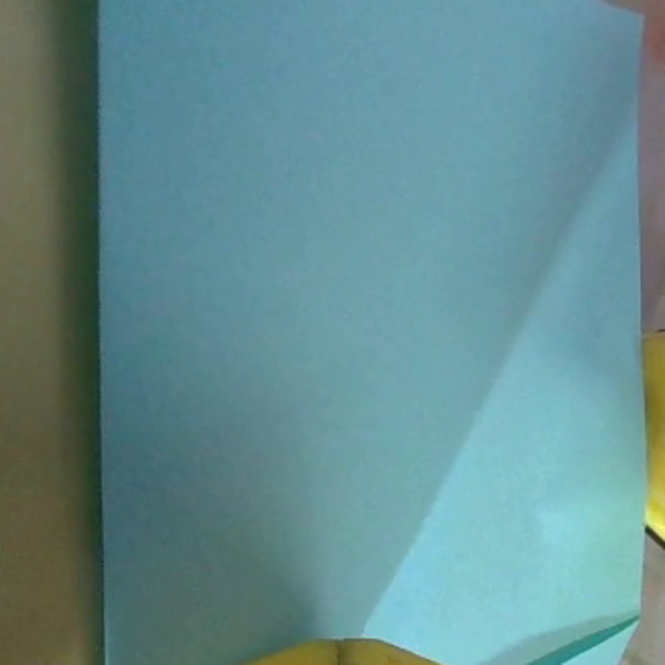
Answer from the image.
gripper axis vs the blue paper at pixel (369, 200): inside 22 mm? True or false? False
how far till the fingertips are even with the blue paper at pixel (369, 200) 1.7 cm
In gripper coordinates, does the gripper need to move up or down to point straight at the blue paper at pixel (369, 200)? Up
